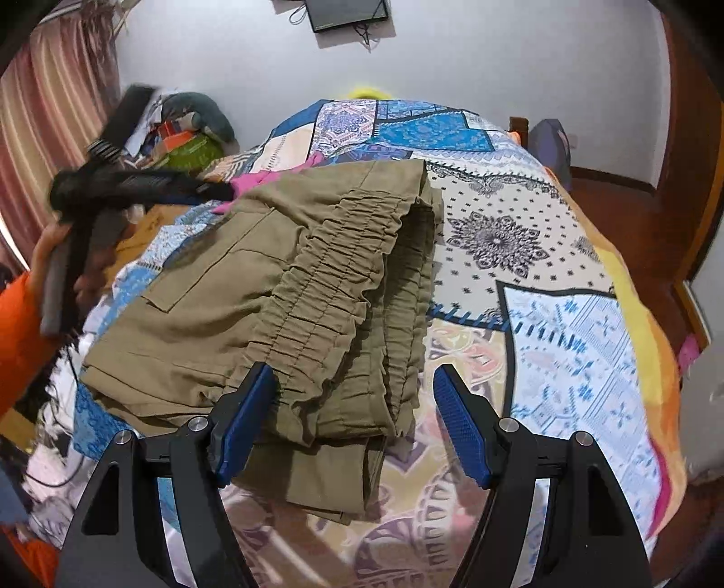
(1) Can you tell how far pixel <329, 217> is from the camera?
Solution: Looks like 167 millimetres.
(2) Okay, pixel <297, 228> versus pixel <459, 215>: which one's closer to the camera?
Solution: Pretty sure it's pixel <297, 228>.
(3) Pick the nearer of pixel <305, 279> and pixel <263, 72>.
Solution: Pixel <305, 279>.
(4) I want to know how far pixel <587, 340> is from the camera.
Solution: Maybe 156 millimetres.
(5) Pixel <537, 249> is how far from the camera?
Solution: I'd say 229 millimetres.
